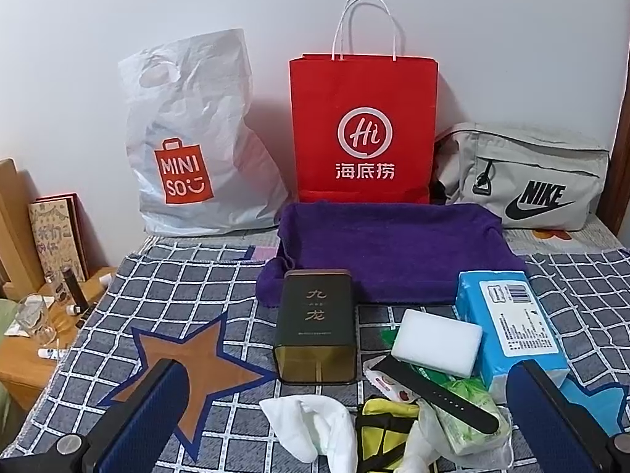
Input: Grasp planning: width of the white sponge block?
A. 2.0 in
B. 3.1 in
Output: A.
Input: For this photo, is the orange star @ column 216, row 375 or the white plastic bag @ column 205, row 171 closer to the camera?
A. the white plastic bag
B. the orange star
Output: B.
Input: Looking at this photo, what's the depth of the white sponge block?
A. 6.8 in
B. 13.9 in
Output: B.
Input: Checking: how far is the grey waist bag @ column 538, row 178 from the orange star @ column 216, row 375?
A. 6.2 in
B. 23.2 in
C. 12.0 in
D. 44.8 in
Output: B.
